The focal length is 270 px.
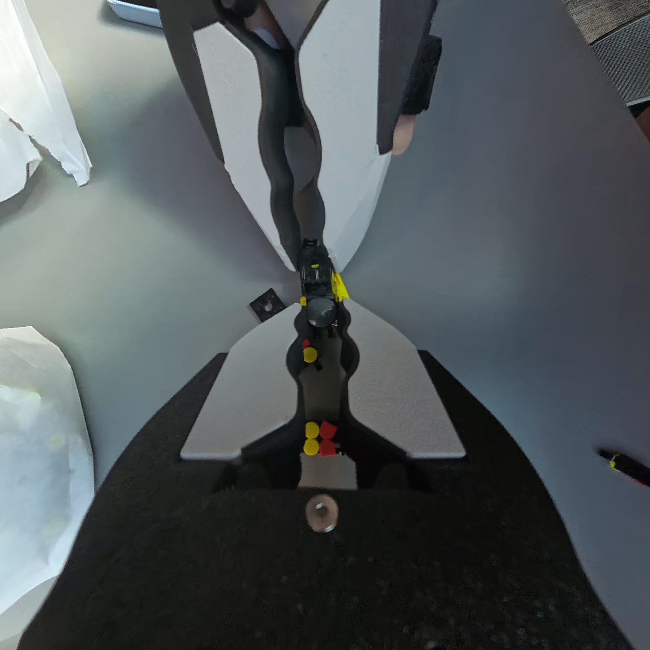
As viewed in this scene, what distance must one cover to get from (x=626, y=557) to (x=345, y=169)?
0.718 feet

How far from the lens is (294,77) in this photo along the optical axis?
116 mm

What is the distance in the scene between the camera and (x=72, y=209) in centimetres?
17.3

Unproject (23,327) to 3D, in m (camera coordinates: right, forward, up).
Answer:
(-0.172, 0.156, -0.002)

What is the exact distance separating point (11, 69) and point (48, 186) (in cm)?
7.1

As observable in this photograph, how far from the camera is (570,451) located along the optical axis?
5.40 inches

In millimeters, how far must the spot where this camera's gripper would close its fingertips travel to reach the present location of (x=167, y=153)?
143

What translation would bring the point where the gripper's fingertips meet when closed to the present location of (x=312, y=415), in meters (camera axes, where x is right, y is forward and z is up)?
(-0.006, 0.005, -0.058)

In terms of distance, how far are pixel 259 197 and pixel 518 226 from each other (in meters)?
0.139

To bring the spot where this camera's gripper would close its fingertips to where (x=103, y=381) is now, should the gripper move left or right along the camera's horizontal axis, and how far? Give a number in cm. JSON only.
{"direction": "left", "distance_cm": 12.9}

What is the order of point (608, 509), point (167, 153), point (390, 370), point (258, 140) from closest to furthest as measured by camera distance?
point (390, 370)
point (258, 140)
point (608, 509)
point (167, 153)

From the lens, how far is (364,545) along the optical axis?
1.80 inches

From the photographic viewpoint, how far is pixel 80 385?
0.161 m

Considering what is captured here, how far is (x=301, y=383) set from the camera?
0.150m

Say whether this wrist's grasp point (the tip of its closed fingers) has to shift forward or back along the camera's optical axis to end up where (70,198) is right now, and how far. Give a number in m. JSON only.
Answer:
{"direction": "forward", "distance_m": 0.029}

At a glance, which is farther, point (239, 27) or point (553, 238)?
point (553, 238)

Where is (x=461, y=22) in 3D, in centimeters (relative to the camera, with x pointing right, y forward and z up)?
(8.3, 16.5, 18.3)

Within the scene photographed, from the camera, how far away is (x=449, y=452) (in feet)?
0.209

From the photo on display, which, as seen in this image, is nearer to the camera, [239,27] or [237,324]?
[239,27]

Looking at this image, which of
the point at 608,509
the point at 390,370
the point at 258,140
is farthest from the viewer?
the point at 608,509

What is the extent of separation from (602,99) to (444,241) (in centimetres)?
12.0

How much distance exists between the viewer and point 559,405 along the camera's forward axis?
0.140 m

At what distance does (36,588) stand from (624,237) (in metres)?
0.371

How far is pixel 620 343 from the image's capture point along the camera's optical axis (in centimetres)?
14.0

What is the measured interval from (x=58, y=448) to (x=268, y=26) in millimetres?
211

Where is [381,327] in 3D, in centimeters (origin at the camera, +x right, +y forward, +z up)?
(2.2, 10.7, -0.1)

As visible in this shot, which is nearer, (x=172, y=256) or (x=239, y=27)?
(x=239, y=27)
